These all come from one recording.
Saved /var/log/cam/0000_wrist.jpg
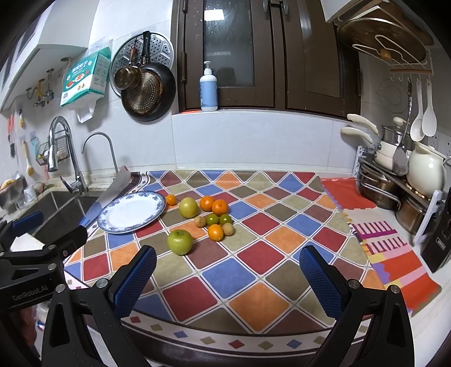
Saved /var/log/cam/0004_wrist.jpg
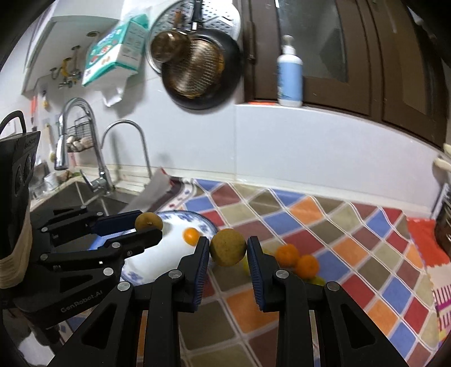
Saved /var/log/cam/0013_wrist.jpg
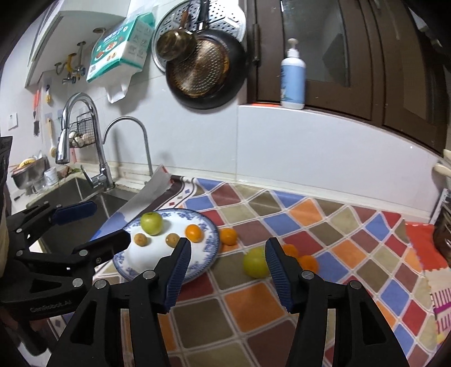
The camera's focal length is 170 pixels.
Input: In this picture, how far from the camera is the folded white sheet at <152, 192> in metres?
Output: 0.461
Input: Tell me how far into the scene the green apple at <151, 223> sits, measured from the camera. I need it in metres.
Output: 0.323
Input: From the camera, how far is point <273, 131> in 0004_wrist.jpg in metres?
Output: 0.390
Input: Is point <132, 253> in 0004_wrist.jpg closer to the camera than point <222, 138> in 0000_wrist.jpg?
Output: yes
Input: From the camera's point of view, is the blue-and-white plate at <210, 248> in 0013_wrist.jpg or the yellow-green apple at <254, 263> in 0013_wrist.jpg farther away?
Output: blue-and-white plate
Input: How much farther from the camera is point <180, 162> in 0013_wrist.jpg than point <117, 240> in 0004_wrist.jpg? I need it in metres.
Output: 0.414
